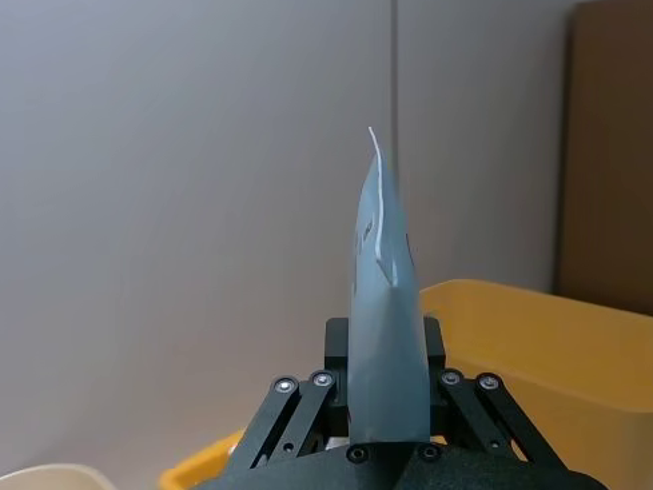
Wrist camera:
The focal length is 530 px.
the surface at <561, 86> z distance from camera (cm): 87.2
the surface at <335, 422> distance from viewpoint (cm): 15.7
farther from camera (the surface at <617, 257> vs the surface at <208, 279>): surface at <617, 257>
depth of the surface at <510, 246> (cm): 83.5
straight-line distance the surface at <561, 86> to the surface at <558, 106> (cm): 3.4
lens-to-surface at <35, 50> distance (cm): 35.4
